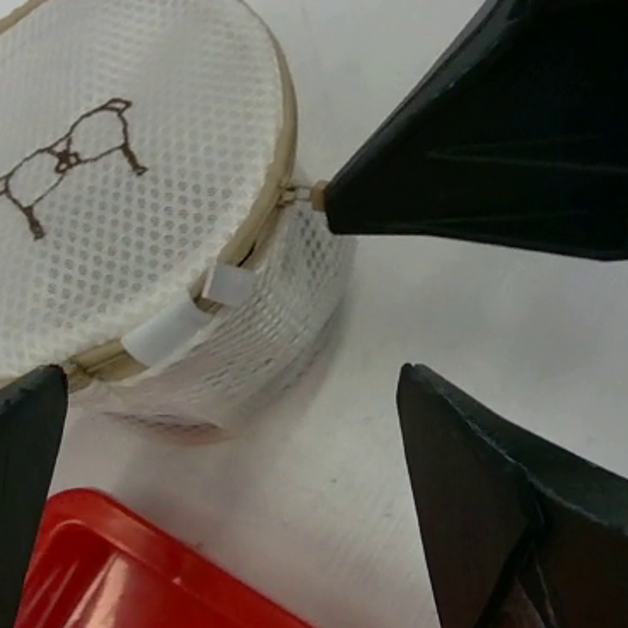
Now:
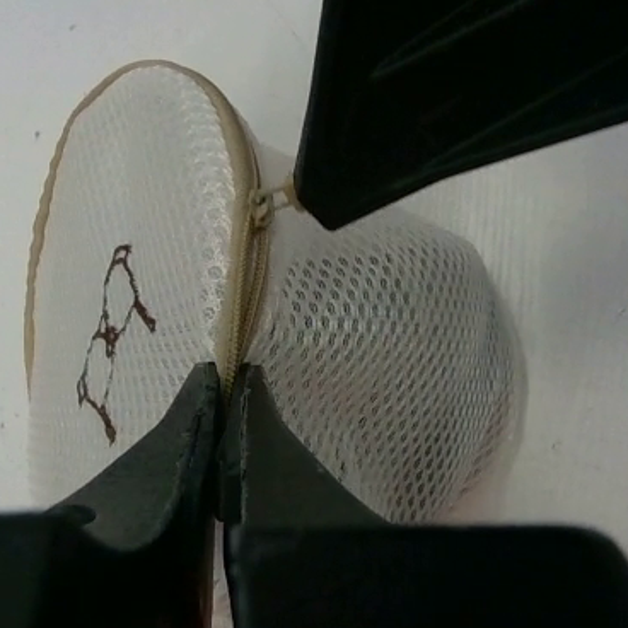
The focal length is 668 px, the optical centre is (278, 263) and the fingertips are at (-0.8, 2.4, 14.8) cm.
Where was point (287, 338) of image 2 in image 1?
[269, 280]
